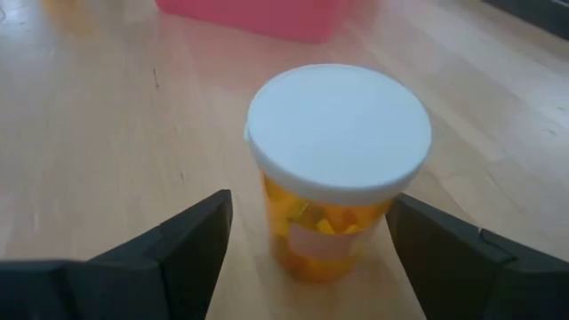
Input: Give me the range from the camera to the pill bottle at (338, 169). Roughly is fine.
Output: ~63 millimeters
Input: So how far away from us is the spot at pixel (120, 102) in this picture? Roughly is fine.
Output: ~180 millimeters
Input: Which one is more in the foreground, the spot at pixel (236, 249) or the spot at pixel (338, 195)?
Output: The spot at pixel (338, 195)
Input: Find the distance between the spot at pixel (259, 204) and the camera. Roughly is fine.
Output: ~132 millimeters
Input: Quick one: depth of the spot at pixel (172, 155)? Roughly is fine.
Output: ~151 millimeters
Input: What's the range from the camera to the spot at pixel (222, 228)? Roughly is fine.
Output: ~94 millimeters
Input: Now find how far the pill bottle at (338, 169) is from the spot at pixel (338, 195). Roughly is fine.
Output: ~6 millimeters
